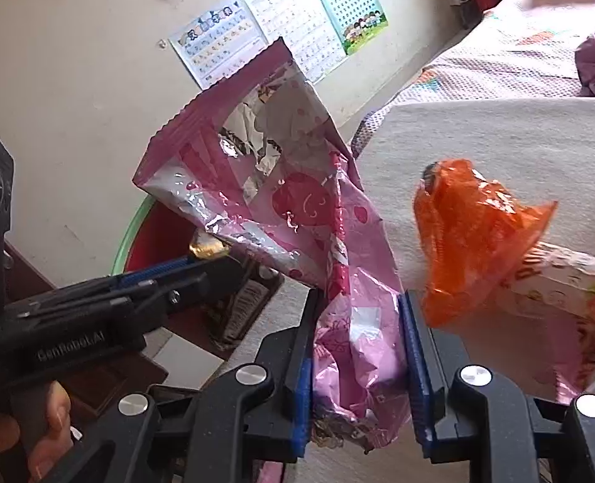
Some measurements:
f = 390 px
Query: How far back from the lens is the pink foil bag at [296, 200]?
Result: About 12.6 cm
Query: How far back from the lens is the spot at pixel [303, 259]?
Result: About 12.3 cm
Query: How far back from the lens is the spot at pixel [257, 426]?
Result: About 7.1 cm
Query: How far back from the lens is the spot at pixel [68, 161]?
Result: About 128.0 cm
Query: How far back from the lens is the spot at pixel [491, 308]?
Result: About 21.9 cm
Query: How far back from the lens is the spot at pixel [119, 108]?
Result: About 133.7 cm
